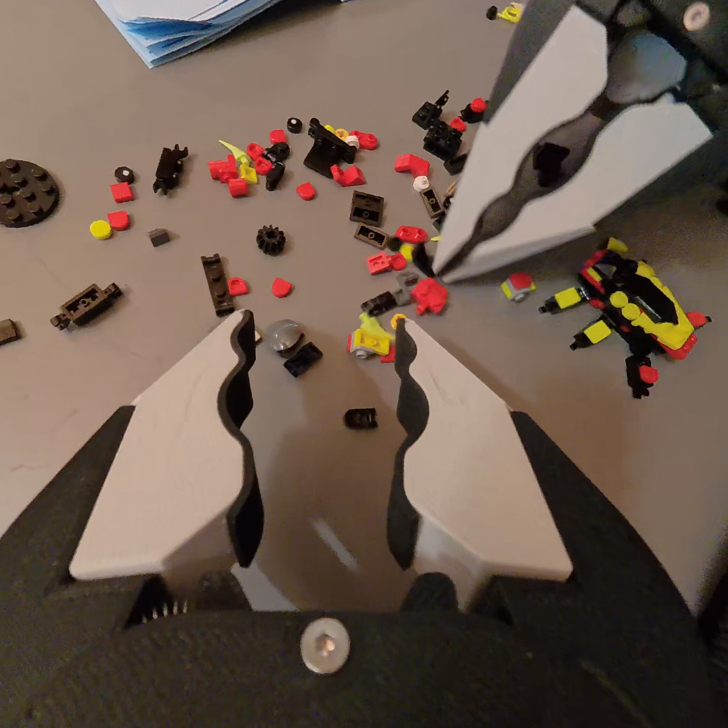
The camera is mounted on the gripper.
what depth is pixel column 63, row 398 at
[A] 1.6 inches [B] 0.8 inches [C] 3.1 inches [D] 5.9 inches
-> D
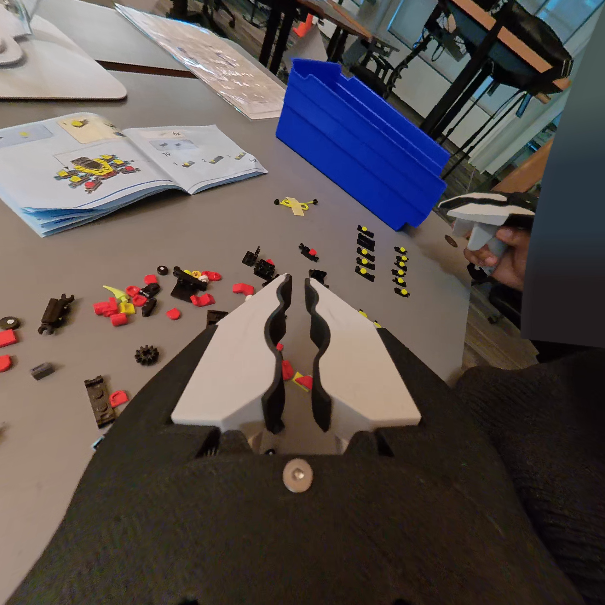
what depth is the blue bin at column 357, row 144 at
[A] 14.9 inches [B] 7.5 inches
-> A
